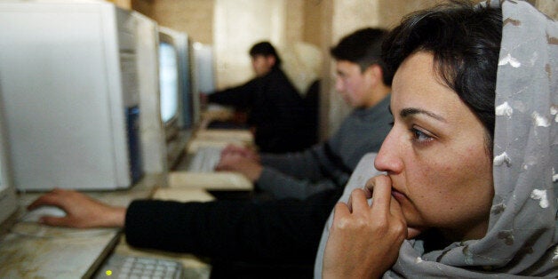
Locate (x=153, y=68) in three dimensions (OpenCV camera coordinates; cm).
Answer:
(-38, -21, 117)

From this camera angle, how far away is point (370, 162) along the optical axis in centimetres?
78

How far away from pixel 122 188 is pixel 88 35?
400 millimetres

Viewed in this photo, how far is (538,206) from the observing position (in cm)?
46

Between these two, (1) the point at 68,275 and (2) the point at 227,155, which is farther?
(2) the point at 227,155

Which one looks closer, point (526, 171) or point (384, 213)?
point (526, 171)

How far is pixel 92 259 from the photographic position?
2.28 ft

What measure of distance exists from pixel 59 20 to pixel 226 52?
87 cm

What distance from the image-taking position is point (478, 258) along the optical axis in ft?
1.70

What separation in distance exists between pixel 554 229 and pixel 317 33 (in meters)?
0.77

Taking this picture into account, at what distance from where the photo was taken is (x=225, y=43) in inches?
64.3

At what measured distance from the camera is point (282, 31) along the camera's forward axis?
114cm

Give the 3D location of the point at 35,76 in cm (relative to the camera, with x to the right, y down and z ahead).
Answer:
(-58, -15, 91)

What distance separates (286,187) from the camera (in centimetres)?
149

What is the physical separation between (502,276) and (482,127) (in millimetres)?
230

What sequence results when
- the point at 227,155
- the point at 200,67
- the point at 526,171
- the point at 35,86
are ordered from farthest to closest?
the point at 200,67 > the point at 227,155 > the point at 35,86 > the point at 526,171

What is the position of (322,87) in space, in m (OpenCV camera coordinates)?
(0.21, -0.25, 1.86)

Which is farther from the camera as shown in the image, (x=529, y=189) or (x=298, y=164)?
(x=298, y=164)

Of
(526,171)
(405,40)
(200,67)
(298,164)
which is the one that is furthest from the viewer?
(200,67)

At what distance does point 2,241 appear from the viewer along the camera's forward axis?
755 millimetres

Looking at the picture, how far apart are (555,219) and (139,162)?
3.22 feet

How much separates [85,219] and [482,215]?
762mm

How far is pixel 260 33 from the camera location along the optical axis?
1.22 meters
